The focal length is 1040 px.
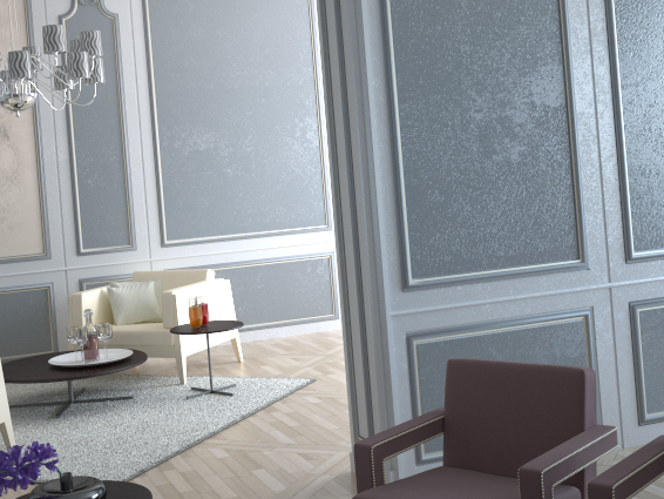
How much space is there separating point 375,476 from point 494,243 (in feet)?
4.68

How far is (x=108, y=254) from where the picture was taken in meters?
7.15

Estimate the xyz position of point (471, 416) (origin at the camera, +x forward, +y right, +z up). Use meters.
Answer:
(3.12, 0.41, -0.48)

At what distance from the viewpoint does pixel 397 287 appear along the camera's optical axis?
395 cm

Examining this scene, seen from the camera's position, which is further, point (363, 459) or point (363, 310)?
point (363, 310)

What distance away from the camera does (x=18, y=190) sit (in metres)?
6.91

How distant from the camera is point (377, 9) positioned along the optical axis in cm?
386

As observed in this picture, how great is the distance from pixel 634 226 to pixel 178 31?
4.01m

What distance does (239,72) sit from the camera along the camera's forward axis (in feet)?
24.4

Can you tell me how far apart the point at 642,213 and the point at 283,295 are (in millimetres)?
3714

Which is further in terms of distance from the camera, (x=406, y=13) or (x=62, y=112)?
(x=62, y=112)

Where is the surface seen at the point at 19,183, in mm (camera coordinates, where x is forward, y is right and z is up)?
(6910, -2108, 440)

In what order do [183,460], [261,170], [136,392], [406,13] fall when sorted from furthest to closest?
[261,170] → [136,392] → [183,460] → [406,13]

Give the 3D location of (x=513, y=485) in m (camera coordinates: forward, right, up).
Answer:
(2.89, 0.49, -0.63)

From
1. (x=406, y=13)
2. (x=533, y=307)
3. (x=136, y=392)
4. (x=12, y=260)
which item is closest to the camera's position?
(x=406, y=13)

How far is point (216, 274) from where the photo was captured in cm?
745

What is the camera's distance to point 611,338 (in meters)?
4.31

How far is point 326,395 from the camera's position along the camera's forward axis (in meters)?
5.68

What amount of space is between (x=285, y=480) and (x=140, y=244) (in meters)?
3.37

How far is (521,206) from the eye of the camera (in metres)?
4.13

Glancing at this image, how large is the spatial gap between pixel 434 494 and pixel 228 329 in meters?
3.02

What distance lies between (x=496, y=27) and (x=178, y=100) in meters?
3.67

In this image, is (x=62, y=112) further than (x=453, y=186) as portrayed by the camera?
Yes
